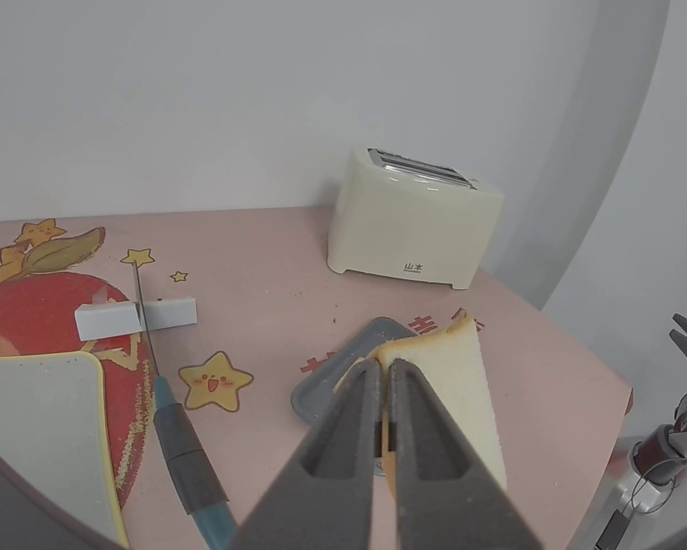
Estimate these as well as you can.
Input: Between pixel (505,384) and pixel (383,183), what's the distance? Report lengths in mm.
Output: 280 millimeters
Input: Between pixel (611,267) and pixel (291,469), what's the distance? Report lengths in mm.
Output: 1140 millimeters
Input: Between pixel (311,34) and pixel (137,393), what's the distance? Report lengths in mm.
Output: 504 millimeters
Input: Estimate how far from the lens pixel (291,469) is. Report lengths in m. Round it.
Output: 0.06 meters
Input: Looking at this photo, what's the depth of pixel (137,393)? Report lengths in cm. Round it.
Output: 22 centimeters
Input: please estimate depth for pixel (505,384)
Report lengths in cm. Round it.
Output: 32 centimeters
